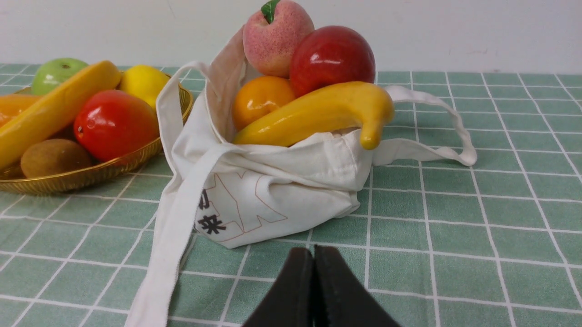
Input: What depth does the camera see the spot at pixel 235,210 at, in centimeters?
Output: 31.5cm
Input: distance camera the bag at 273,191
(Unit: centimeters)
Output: 31.0cm
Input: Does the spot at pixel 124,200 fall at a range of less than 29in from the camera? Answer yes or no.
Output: yes
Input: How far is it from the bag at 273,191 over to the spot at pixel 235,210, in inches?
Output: 1.3in
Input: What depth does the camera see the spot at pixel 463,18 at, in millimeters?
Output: 555mm
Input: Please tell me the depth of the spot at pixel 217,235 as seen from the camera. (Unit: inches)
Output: 13.0in
